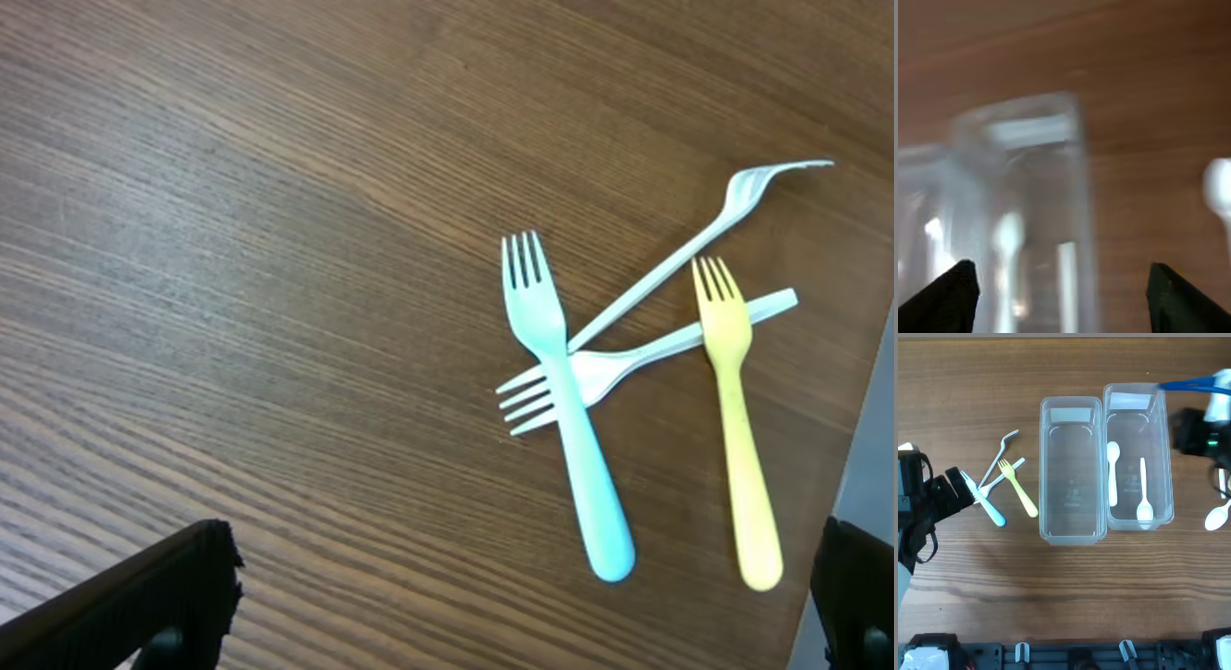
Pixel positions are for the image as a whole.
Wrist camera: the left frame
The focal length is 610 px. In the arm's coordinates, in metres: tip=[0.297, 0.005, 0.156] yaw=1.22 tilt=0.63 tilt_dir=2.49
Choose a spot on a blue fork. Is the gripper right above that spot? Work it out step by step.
Blue fork: pixel (575, 438)
Going straight down, the gripper lands at: (443, 467)
Error right in the image ≈ 0.057 m
Error up in the image ≈ 0.012 m
Image right, in the arm's axes = (cos(yaw), sin(yaw)) = (cos(1.22), sin(1.22)) = (0.344, 0.939)
Image up, in the arm's axes = (-sin(yaw), cos(yaw)) = (-0.939, 0.344)
Move = error right * image right + error up * image up = 0.057 * (0.344, 0.939) + 0.012 * (-0.939, 0.344) = (0.008, 0.058) m
Goal = tip + move = (0.297, 0.005) + (0.008, 0.058) = (0.305, 0.063) m
Length of the move = sqrt(0.008^2 + 0.058^2) = 0.059 m
Lined up (within 0.02 m)? 0.059 >= 0.02, so no
